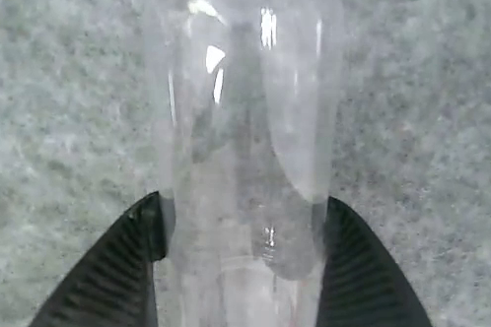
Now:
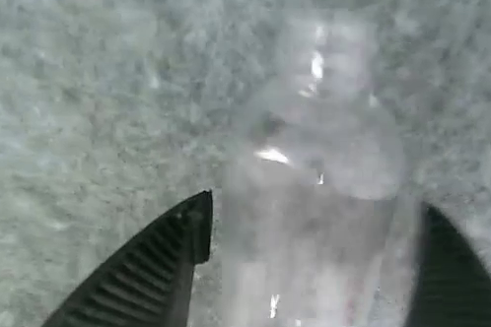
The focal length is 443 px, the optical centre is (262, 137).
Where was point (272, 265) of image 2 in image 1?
hidden
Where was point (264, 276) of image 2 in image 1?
hidden
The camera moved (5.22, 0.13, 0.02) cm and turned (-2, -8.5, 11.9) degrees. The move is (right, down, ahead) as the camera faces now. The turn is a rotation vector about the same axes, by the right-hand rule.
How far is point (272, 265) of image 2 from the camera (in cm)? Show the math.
Match in image 1: hidden, so can't triangulate
Estimated depth: about 13.6 cm
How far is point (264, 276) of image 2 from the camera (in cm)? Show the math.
Match in image 1: hidden, so can't triangulate
Estimated depth: about 13.8 cm
